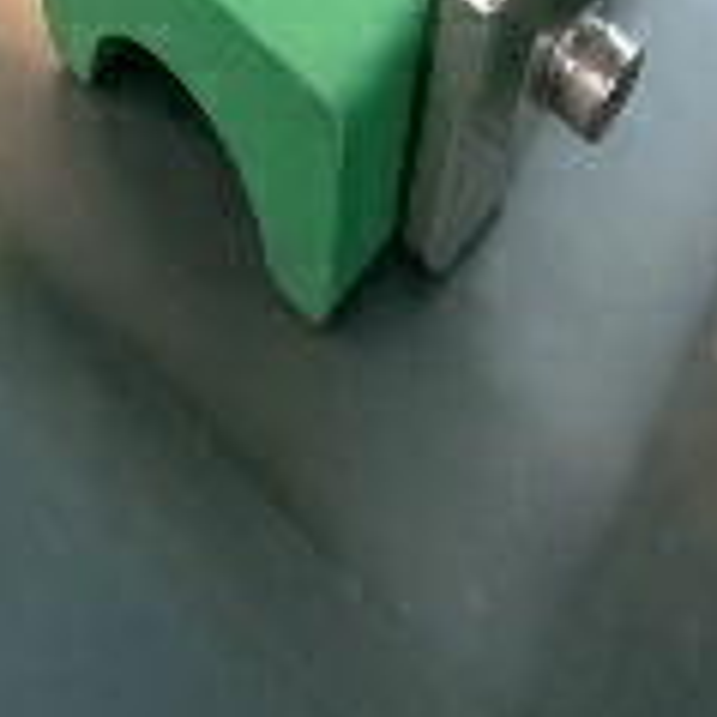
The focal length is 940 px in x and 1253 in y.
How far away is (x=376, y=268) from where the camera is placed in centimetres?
13.7

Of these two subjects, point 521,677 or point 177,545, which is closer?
point 177,545

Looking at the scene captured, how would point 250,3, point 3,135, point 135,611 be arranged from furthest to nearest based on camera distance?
1. point 3,135
2. point 250,3
3. point 135,611

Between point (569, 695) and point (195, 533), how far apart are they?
4.2 centimetres

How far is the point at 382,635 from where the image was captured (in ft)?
0.346

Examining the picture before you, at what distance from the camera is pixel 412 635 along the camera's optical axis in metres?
0.118

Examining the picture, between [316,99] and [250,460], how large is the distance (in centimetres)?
3.8

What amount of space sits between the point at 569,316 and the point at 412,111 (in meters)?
0.034

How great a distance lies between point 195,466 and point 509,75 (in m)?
0.051

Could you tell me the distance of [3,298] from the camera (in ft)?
0.359

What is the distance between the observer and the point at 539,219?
14.3 centimetres

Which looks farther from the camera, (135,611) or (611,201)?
(611,201)

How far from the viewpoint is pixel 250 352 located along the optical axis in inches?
5.12

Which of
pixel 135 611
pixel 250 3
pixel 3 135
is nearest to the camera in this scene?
pixel 135 611

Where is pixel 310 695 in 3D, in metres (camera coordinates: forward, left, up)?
(0.092, 0.005, -0.024)

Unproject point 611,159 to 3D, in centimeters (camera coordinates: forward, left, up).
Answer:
(14.8, -3.9, 2.3)

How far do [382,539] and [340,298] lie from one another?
0.081 feet

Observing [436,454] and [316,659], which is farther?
[436,454]

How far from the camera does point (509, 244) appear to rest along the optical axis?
14.1cm

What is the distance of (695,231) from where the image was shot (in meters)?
0.145

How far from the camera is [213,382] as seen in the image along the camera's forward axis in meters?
0.128

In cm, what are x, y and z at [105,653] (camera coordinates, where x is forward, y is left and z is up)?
(7.9, 2.1, -1.9)

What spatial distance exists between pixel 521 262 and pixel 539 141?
0.018 metres
